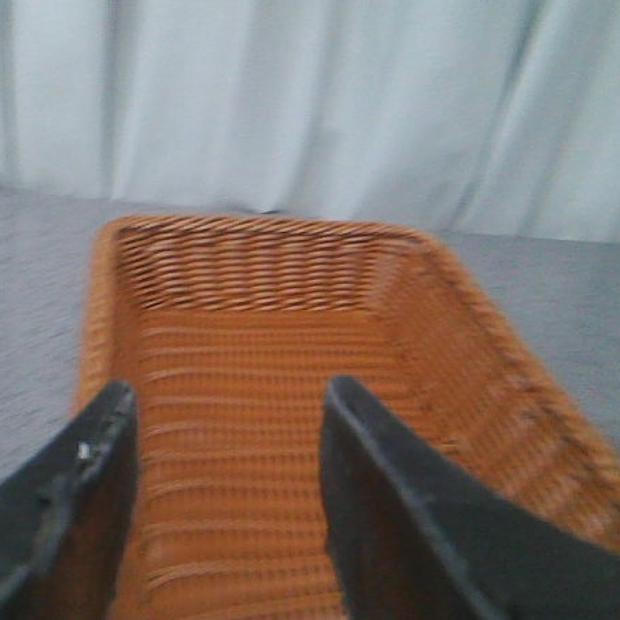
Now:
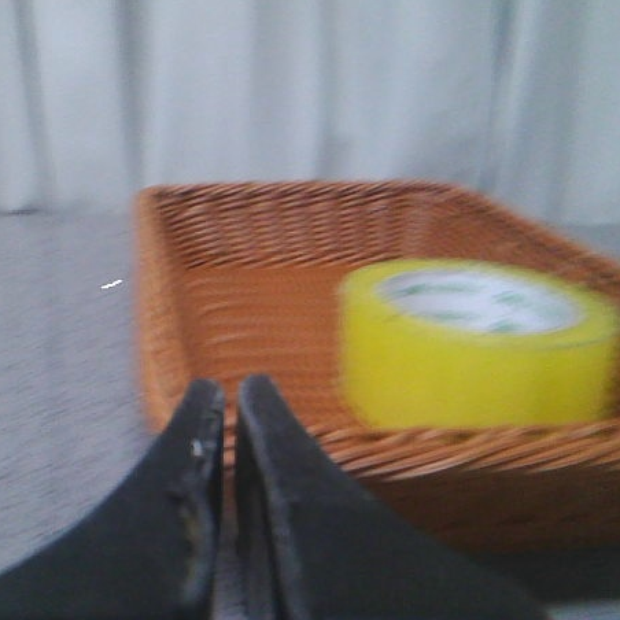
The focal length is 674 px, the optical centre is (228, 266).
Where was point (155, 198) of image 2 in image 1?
[121, 233]
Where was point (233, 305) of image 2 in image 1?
[188, 368]
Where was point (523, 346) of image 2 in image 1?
hidden
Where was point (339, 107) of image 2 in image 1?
[328, 105]
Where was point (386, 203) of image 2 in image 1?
[359, 247]
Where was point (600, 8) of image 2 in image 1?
[619, 24]
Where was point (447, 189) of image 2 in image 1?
[420, 242]
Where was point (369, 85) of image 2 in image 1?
[363, 86]
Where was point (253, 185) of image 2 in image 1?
[225, 222]
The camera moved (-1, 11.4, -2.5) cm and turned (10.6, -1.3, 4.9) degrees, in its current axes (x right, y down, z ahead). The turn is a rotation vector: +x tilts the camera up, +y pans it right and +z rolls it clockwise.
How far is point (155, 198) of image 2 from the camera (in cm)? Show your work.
Same point in image 1: (121, 233)
Lens distortion: small
Corrected for the turn = (121, 233) rotated by (-10.6, 1.3, -4.9) degrees = (139, 367)
Parallax in y = 367 − 198 = 169 px
Pixels from centre = 367 − 266 = 101 px
Depth = (focal length × move down − pixels from centre × move ahead) / parallax = (674 × 11.4 − 101 × (-2.5)) / 169 = (7683.6 − (-252.5)) / 169 = 7936.1 / 169 = 47.0 cm
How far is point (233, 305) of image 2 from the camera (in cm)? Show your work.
Same point in image 1: (188, 368)
Lens distortion: small
Corrected for the turn = (188, 368) rotated by (-10.6, 1.3, -4.9) degrees = (217, 503)
Parallax in y = 503 − 305 = 198 px
Pixels from centre = 503 − 266 = 237 px
Depth = (focal length × move down − pixels from centre × move ahead) / parallax = (674 × 11.4 − 237 × (-2.5)) / 198 = (7683.6 − (-592.5)) / 198 = 8276.1 / 198 = 41.8 cm
